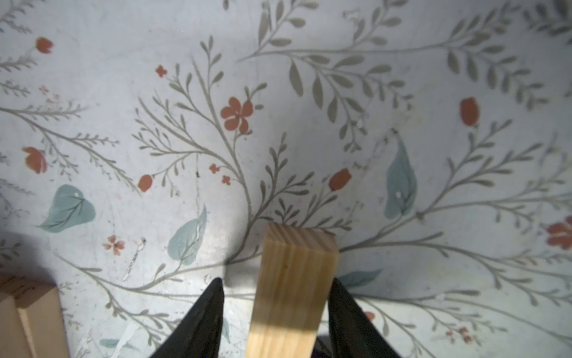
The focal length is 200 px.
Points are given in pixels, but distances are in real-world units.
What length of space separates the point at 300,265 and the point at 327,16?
0.272ft

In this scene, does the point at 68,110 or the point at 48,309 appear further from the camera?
the point at 48,309

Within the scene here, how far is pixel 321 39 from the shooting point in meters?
0.071

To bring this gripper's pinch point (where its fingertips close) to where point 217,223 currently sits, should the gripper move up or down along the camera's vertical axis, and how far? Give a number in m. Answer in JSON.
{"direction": "up", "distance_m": 0.030}

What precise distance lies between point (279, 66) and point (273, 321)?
3.68 inches

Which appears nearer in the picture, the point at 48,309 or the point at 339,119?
the point at 339,119

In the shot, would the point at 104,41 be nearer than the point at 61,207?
Yes

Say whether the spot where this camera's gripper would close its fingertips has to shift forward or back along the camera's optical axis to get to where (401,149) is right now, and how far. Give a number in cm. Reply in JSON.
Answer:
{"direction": "back", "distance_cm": 1.7}

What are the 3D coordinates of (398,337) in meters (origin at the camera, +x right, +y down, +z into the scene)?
(0.061, 0.075, 0.099)

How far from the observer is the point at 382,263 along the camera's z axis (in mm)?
90

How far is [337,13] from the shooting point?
6.8cm

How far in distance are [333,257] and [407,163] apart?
0.045m

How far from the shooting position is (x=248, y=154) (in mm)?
83

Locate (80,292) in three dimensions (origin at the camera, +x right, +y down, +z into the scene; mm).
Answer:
(-107, 61, 110)

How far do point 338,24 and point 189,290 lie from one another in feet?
0.419

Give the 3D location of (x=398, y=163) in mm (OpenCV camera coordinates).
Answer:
(48, -4, 79)

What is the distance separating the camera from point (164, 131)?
0.274 feet

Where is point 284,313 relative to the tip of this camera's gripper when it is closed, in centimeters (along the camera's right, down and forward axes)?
(0.5, 0.2, -1.4)

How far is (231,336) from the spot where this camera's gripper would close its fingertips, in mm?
41

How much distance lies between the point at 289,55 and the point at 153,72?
0.053 meters

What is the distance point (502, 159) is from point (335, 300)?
0.082 m

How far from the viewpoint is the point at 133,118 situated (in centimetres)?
8.3

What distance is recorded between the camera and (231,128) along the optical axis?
81 mm

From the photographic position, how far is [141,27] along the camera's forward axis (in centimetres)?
7.4

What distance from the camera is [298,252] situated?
0.243 feet
